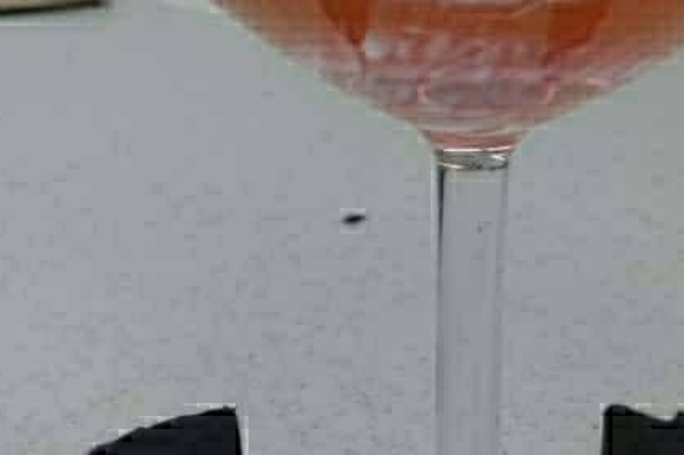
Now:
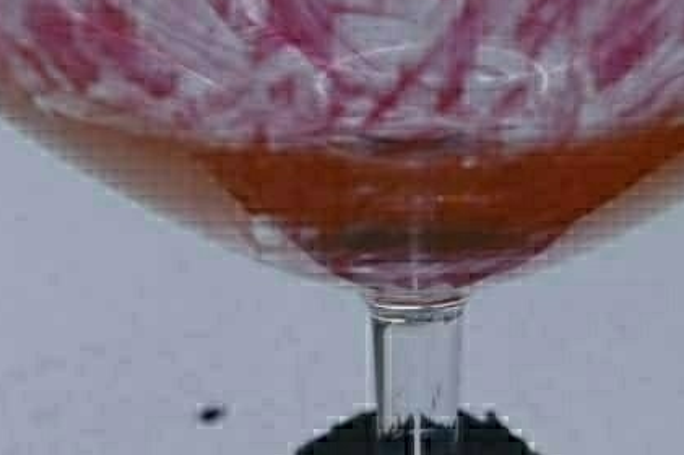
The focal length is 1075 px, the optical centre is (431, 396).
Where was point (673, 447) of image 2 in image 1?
out of view
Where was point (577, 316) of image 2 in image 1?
out of view
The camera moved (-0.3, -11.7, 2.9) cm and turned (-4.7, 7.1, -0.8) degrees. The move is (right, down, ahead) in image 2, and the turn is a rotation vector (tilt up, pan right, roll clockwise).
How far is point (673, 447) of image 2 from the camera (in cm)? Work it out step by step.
Match in image 1: out of view, so can't triangulate
Depth ≈ 34.7 cm
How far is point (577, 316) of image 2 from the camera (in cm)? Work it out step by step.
Match in image 1: out of view, so can't triangulate
Depth ≈ 41.5 cm
